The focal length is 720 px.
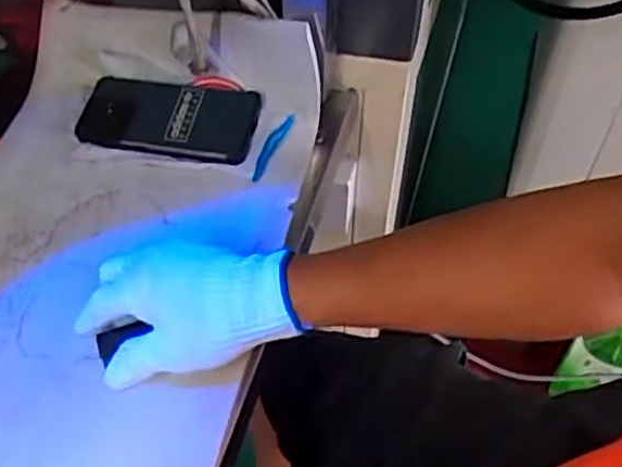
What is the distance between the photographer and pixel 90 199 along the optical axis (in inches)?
24.17

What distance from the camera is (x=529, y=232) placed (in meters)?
0.469

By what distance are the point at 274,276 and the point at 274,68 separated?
0.793ft

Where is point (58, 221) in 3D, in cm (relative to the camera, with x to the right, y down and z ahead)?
(-22.0, -1.0, 59.8)

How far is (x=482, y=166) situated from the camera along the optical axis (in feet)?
4.359

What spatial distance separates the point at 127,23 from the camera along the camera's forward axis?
28.32 inches

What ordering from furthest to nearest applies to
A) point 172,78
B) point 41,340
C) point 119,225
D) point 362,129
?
point 362,129
point 172,78
point 119,225
point 41,340

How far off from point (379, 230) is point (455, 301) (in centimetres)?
38.7

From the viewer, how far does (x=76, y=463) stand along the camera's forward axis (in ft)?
1.574

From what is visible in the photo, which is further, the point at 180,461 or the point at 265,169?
the point at 265,169

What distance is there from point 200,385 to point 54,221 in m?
0.205

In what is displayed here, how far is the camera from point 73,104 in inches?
26.39

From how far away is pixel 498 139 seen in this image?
1.294 meters

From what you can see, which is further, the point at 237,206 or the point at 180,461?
the point at 237,206

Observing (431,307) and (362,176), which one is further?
(362,176)

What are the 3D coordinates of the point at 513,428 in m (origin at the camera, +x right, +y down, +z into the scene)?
(0.160, 0.158, 0.629)

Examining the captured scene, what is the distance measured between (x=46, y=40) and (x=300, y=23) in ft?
0.865

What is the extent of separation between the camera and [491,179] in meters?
1.360

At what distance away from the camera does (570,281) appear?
18.59 inches

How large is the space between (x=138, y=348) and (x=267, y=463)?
423mm

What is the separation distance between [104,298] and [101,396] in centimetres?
7.2

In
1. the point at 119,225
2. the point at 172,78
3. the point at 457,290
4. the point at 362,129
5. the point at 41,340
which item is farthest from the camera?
the point at 362,129

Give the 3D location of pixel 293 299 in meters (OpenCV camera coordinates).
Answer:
(-0.013, 0.043, 0.475)
